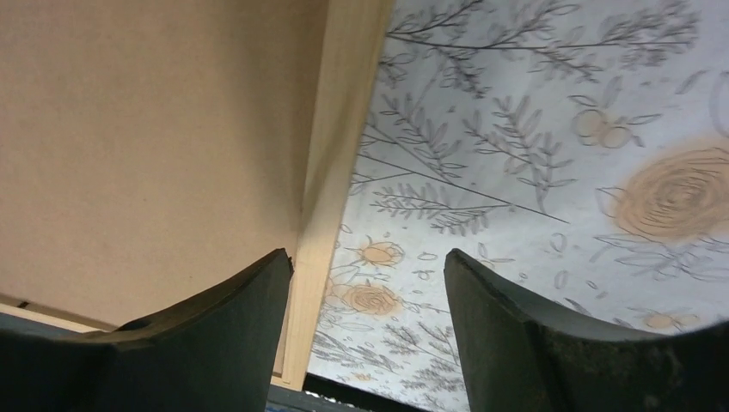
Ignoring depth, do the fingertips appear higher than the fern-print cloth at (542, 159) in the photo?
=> no
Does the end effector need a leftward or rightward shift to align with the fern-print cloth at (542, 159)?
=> right
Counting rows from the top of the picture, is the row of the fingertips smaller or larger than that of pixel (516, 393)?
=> smaller
